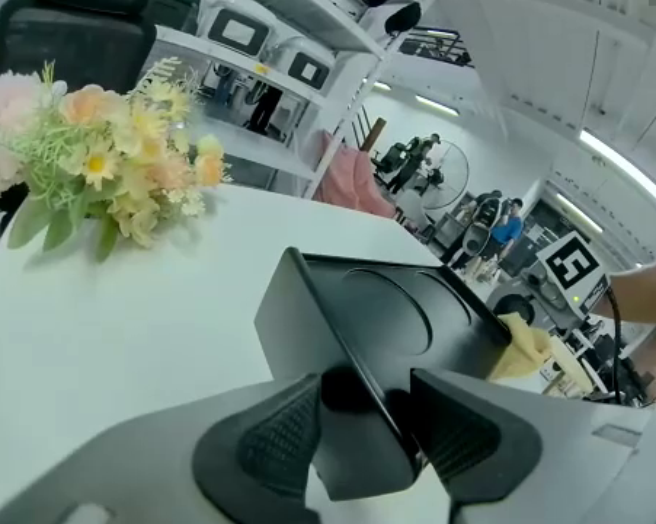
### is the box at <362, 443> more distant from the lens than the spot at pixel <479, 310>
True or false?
false

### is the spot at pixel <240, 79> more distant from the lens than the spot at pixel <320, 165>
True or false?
true

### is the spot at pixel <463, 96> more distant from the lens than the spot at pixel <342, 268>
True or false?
true

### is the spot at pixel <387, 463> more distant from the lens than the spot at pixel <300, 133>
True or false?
false

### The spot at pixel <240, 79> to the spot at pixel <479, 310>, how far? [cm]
609.2 centimetres

